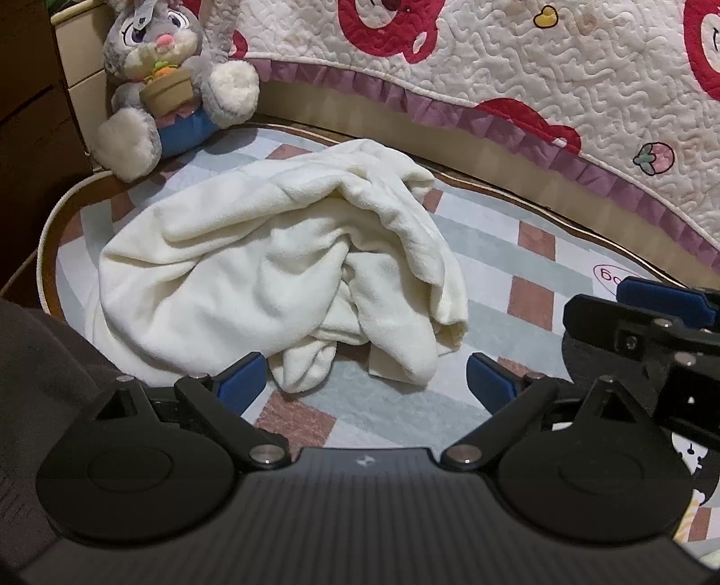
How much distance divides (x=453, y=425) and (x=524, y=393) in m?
0.241

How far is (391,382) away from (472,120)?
1.347 feet

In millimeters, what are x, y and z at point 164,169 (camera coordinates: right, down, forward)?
(-340, -182, 486)

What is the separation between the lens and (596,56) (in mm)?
326

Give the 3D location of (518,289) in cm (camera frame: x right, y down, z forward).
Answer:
(19.6, 1.6, 39.8)

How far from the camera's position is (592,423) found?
0.063 meters

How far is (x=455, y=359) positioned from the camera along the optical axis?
0.334m

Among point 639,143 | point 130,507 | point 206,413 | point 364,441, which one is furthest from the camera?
point 639,143

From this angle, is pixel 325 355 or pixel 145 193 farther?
pixel 145 193

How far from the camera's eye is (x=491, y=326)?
14.25 inches

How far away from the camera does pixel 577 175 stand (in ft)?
1.560

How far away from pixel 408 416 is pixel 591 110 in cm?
50.7

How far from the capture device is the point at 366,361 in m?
0.327

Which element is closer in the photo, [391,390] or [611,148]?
[391,390]

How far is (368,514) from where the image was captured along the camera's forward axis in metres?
0.047

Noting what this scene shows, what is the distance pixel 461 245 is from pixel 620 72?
38.5 centimetres

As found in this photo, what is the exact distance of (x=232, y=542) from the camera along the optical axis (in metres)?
0.038

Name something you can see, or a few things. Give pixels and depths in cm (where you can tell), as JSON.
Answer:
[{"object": "crumpled cream fleece garment", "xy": [270, 270]}, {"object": "plush grey rabbit", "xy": [171, 81], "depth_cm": 36.7}, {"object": "checked rug", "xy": [531, 270], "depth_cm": 42.1}]
